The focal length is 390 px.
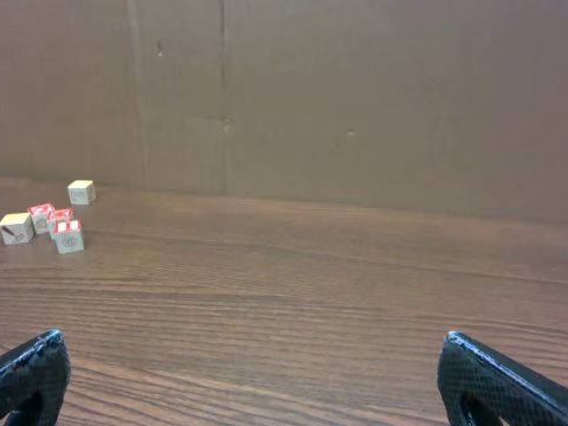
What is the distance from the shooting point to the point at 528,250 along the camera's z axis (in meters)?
0.519

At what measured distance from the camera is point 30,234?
48.2 cm

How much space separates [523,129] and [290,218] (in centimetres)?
33.9

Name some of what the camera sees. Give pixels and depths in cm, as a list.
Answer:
- cardboard wall (349,95): 55.7 cm

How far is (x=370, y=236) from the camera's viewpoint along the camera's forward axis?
1.752ft

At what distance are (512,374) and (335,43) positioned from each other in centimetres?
52.7

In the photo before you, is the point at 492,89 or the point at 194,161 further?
the point at 194,161

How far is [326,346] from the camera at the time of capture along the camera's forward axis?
0.346 meters

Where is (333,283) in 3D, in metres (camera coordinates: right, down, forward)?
(0.053, 0.078, 0.432)

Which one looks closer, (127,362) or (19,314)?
(127,362)

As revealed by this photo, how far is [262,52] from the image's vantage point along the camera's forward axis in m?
0.547

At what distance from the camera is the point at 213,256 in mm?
472

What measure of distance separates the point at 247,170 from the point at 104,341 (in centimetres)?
35.9

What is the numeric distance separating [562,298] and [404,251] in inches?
6.48

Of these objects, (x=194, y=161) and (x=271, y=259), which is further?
(x=194, y=161)

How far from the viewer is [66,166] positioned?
2.196 ft

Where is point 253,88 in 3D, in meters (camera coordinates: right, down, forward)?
(-0.046, -0.186, 0.569)

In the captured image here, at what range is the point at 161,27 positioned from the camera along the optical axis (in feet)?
1.798
